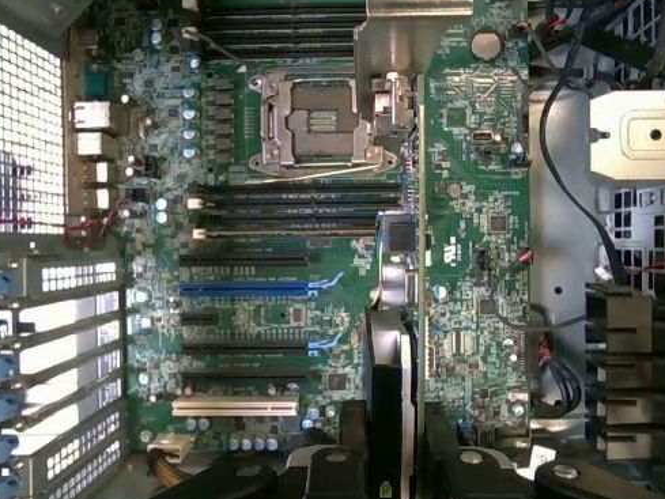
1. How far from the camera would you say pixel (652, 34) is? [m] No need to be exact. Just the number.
0.32
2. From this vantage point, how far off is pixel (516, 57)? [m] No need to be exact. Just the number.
0.37
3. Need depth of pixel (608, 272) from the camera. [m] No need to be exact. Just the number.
0.36
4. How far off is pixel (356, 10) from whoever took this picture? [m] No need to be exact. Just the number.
0.37
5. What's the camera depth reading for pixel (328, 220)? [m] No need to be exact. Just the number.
0.37
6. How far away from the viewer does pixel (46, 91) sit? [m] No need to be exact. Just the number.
0.33
